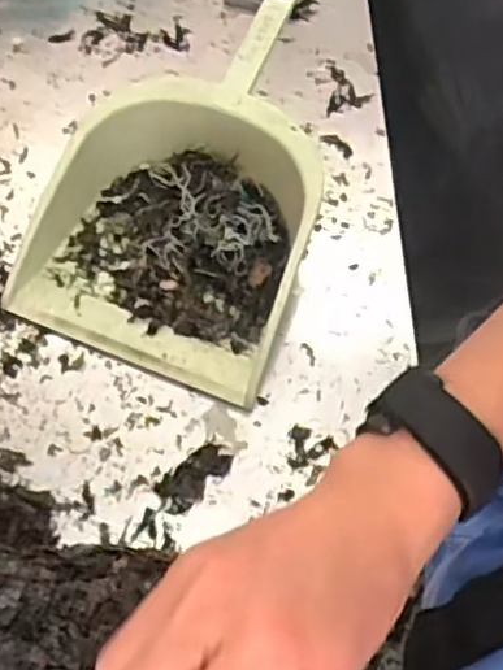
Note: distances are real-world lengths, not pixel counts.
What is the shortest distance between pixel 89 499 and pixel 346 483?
334 mm

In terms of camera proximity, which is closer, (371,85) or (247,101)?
(247,101)

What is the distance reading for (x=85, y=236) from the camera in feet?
2.260

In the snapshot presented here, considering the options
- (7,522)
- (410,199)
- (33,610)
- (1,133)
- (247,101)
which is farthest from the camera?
(410,199)

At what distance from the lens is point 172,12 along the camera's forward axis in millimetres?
828

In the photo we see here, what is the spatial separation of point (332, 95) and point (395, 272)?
8.31 inches

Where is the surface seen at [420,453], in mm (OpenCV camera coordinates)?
(63, 44, 305)

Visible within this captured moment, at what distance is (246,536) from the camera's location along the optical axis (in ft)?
0.949

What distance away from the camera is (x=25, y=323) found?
2.138 ft

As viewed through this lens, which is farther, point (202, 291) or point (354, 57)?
point (354, 57)

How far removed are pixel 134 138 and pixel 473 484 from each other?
49.0cm

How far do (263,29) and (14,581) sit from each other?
49.4 cm

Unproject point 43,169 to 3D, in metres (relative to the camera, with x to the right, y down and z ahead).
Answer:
(-0.191, -0.152, 0.720)

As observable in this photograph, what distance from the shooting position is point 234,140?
2.187 ft

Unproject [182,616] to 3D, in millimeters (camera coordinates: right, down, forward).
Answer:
(-22, 89, 262)

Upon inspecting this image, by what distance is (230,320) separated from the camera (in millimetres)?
655

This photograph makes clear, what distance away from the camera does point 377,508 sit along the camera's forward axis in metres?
0.292

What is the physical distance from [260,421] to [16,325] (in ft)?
0.705

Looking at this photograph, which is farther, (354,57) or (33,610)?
(354,57)

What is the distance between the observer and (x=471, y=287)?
1.200 metres

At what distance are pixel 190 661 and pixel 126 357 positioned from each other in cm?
39.9

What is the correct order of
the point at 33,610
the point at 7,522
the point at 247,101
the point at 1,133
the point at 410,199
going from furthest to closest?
the point at 410,199, the point at 1,133, the point at 247,101, the point at 7,522, the point at 33,610

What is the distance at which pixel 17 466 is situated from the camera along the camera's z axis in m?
0.600
